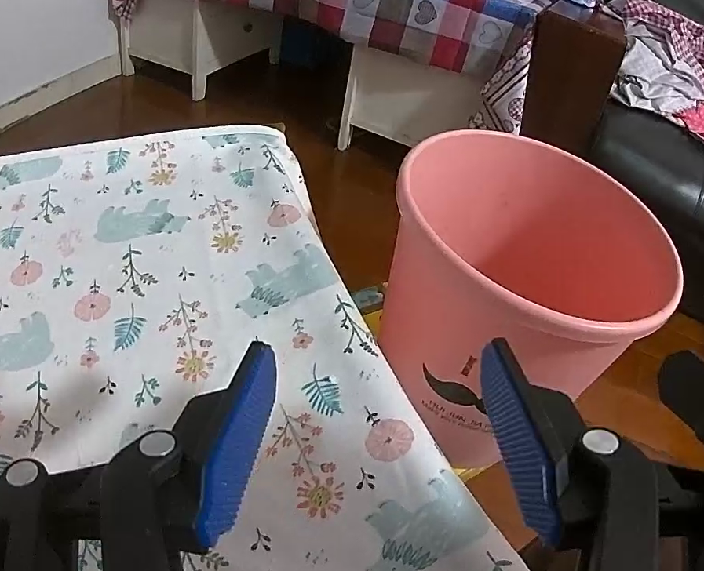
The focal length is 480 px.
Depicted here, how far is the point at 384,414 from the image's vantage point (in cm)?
23.1

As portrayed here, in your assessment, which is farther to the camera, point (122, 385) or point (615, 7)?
point (615, 7)

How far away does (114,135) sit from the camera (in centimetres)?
123.0

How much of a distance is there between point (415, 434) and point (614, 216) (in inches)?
11.07

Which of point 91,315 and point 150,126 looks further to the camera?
point 150,126

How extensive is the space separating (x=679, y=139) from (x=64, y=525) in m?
1.204

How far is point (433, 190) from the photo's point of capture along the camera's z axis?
0.386m

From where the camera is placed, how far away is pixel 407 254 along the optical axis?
0.314 m

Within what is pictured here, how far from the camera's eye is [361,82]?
1.164 metres

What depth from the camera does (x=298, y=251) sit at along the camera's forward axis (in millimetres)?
303

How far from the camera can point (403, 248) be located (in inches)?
12.62

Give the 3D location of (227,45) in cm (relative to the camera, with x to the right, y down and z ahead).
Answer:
(-41.8, -76.6, 139.9)

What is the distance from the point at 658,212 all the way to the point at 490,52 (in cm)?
50.4

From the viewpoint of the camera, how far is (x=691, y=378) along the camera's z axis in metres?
0.113

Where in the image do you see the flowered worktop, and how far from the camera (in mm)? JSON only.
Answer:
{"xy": [16, 325], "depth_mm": 236}

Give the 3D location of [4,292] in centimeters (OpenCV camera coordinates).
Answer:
(-21.9, 1.2, 24.7)

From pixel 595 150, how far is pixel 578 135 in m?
0.049

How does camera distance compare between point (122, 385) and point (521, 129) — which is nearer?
point (122, 385)
